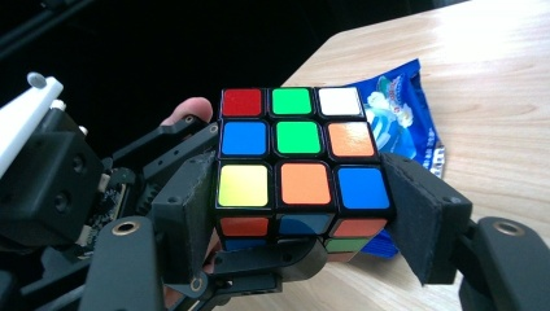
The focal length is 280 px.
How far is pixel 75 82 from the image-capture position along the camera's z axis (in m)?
0.88

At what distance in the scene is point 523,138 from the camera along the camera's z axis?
0.23 metres

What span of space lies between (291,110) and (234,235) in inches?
2.03

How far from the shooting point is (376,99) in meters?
0.31

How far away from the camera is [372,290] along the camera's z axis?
20.6 cm

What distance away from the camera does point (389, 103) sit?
0.969ft

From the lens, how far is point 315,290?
229 millimetres

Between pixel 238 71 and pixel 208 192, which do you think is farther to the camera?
pixel 238 71

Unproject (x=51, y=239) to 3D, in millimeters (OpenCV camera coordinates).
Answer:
(-87, 33, 109)

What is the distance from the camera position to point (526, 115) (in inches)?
9.45

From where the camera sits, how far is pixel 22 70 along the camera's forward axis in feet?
2.63

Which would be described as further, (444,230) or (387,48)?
(387,48)

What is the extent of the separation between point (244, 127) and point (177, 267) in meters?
0.05

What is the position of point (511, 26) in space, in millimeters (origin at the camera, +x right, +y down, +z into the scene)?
(283, -154, 334)

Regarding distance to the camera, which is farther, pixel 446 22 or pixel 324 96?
pixel 446 22

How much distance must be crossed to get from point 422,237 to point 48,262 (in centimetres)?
15.4

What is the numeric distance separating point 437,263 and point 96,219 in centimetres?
13.6
